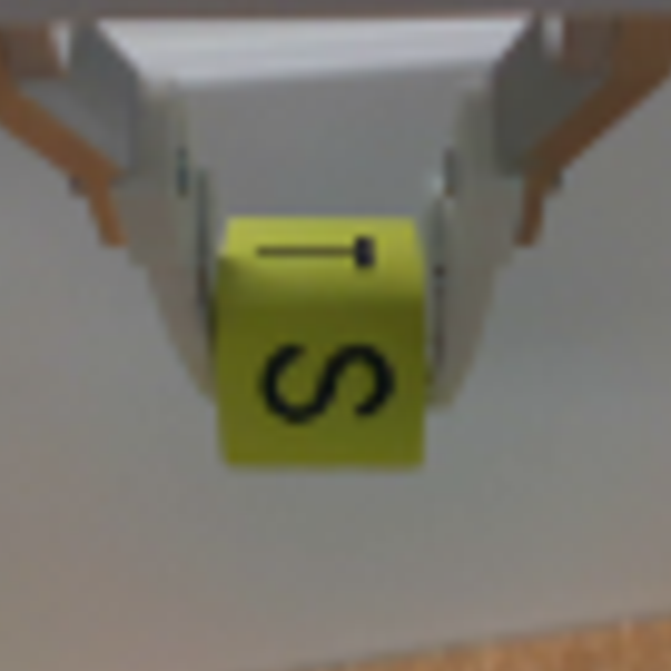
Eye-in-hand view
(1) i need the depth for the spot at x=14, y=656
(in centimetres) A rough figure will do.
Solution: 36
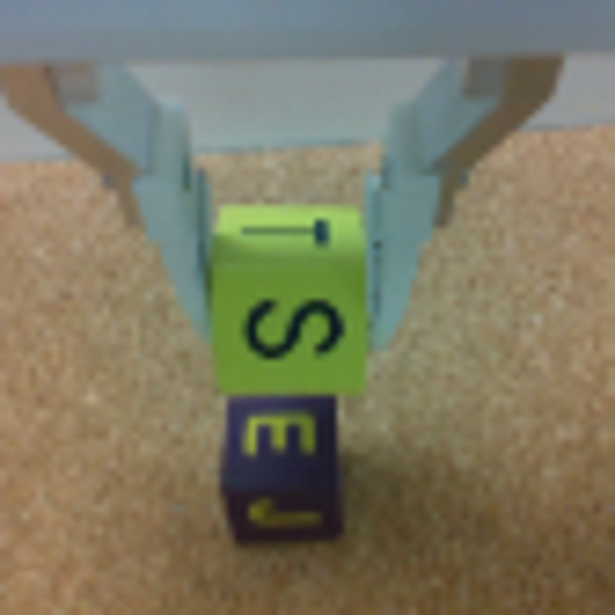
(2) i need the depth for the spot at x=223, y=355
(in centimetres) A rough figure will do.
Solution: 18
